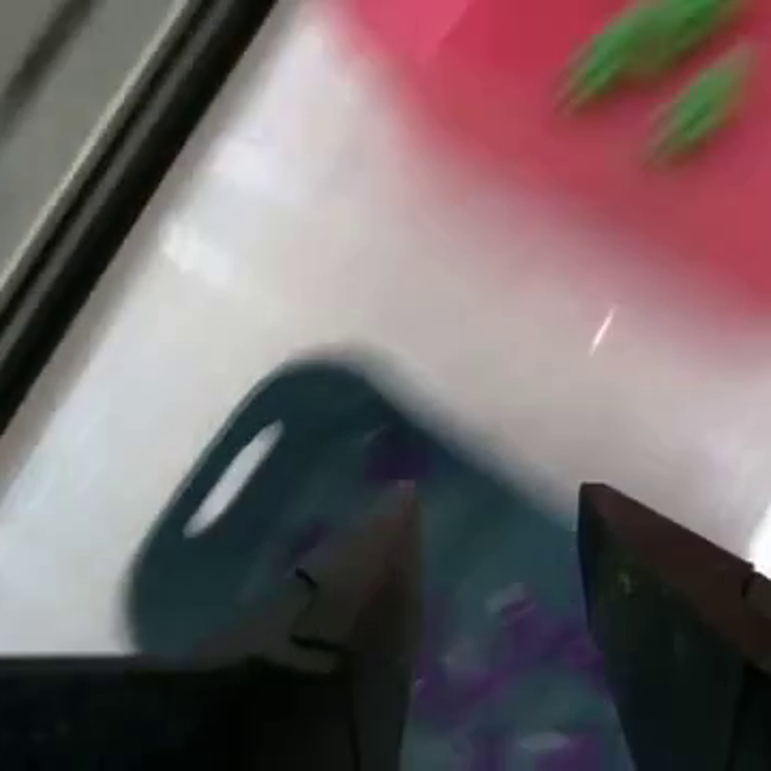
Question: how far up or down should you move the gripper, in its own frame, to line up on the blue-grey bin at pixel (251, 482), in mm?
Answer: 42 mm down

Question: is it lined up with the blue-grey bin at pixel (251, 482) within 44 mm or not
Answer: No

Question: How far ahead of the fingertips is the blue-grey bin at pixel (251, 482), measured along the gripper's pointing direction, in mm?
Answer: 90 mm

